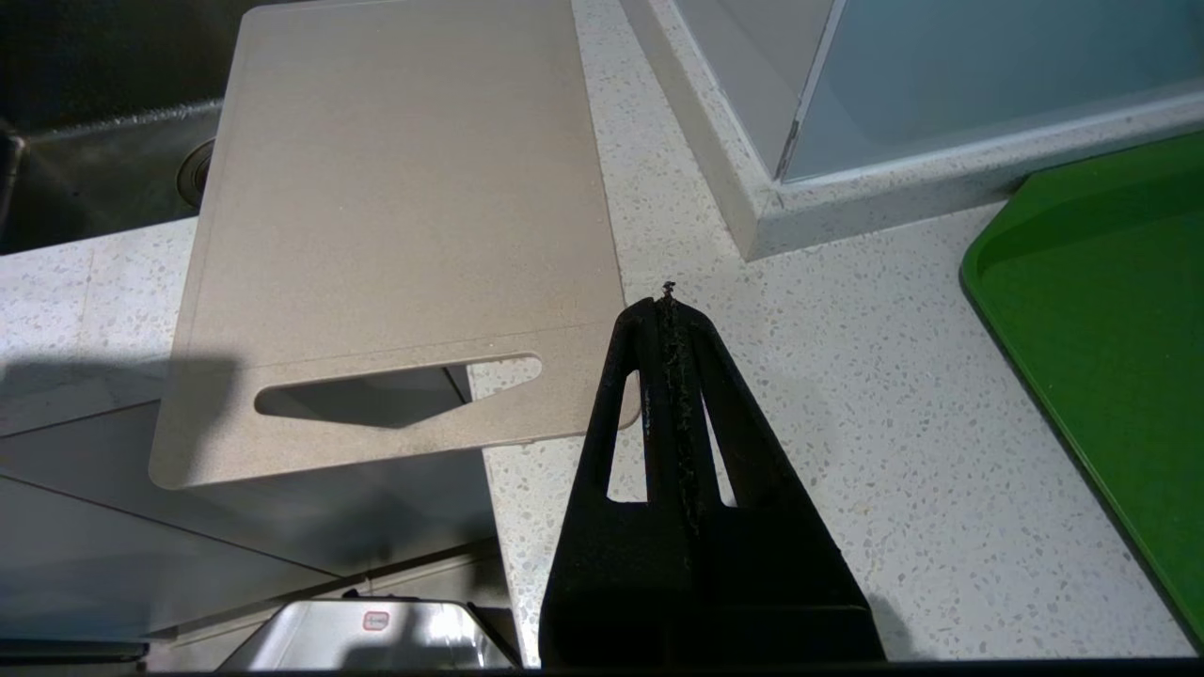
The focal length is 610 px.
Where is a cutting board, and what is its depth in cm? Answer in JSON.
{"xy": [403, 250], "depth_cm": 35.7}
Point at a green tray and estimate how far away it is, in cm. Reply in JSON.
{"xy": [1085, 259], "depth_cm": 35.1}
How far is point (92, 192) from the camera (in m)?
0.658
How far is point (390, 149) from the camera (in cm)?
39.3
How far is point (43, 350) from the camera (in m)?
0.336
